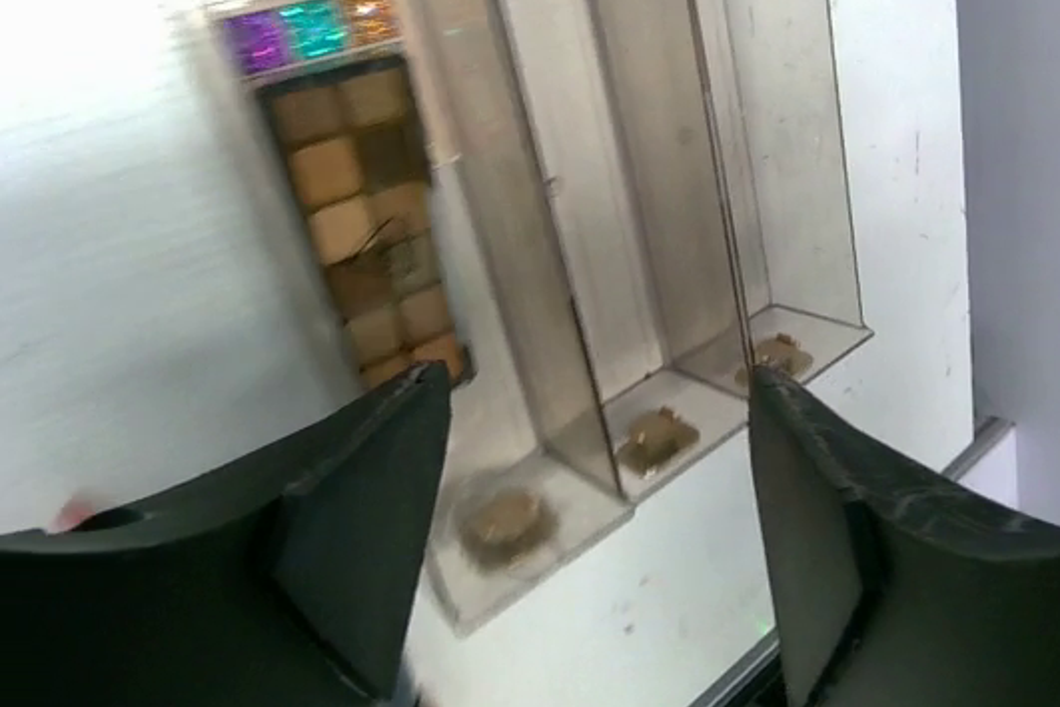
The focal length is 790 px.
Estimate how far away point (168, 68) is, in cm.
23.8
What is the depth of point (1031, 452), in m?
0.663
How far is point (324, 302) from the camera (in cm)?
28.2
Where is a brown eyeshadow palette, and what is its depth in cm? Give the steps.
Location: (344, 124)
Edges: (309, 246), (429, 214)
Size in the image = √((429 − 309)² + (246 − 214)²) = 124 px
Real size ≈ 4.2 cm
Depth = focal length × real size / size in the image = 790 × 4.2 / 124 = 26.8 cm
